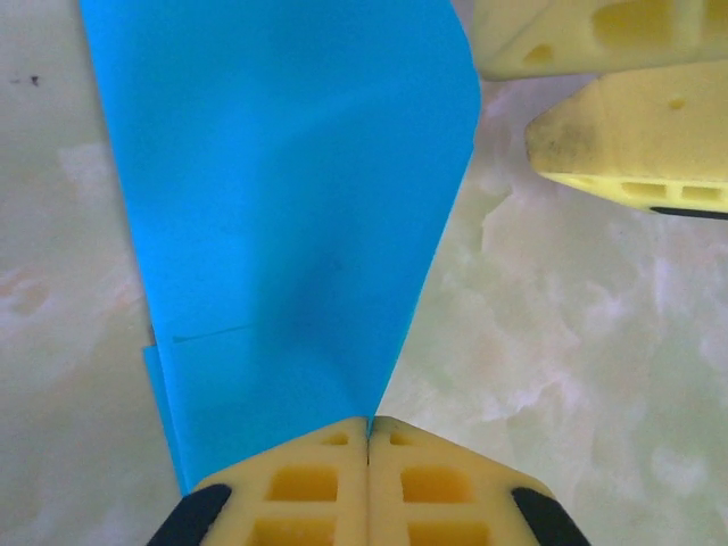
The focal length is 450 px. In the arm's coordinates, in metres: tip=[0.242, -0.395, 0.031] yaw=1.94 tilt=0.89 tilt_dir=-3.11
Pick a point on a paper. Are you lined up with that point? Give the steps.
Paper: at (286, 205)
Where the gripper would land if lowered vertically: (344, 412)
Offset right in the image ≈ -0.019 m
Offset up in the image ≈ 0.051 m
Image right, in the arm's axes = (cos(yaw), sin(yaw)) = (cos(1.94), sin(1.94)) = (-0.361, 0.933)
Image up, in the arm's axes = (-sin(yaw), cos(yaw)) = (-0.933, -0.361)
Move = offset right × image right + offset up × image up = -0.019 × (-0.361, 0.933) + 0.051 × (-0.933, -0.361) = (-0.041, -0.036) m
New position = tip + move = (0.242, -0.395) + (-0.041, -0.036) = (0.201, -0.431) m
Length of the move = √((-0.041)² + (-0.036)²) = 0.055 m
Lined up (within 0.02 m)? 0.055 ≥ 0.02, so no
